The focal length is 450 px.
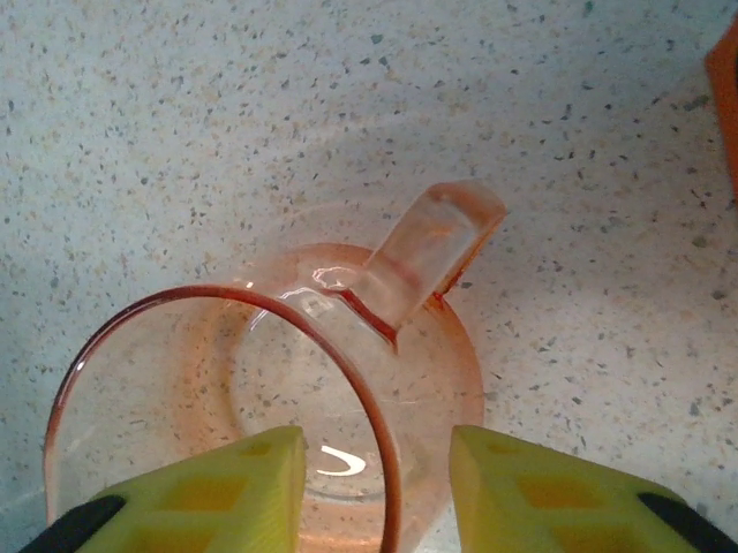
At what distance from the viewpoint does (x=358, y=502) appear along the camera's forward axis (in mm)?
166

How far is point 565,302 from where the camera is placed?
0.15m

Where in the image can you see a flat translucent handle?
[427, 259]

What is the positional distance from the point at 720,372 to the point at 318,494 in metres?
0.14

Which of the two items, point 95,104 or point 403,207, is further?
point 95,104

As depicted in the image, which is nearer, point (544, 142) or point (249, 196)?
point (544, 142)

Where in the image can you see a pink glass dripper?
(150,380)

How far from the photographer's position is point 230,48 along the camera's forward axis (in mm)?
179

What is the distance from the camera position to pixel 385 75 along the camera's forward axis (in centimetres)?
16.4

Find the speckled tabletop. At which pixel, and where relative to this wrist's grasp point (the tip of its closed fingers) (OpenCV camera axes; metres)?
(231, 104), offset (-0.057, -0.105, 0.085)

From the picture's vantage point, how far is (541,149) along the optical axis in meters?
0.15

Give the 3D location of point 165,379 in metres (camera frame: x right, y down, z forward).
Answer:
(-0.084, 0.040, 0.183)

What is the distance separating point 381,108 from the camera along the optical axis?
165mm

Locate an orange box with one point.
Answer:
(727,81)

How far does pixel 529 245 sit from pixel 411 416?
0.07 m

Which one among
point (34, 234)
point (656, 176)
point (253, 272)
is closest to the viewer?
point (656, 176)

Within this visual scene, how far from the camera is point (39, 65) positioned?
20.0 centimetres

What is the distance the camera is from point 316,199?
0.17 m

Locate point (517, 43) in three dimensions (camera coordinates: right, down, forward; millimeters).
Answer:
(50, -82, 154)

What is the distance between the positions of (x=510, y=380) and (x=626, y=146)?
0.09 metres

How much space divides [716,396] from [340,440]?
0.12 metres
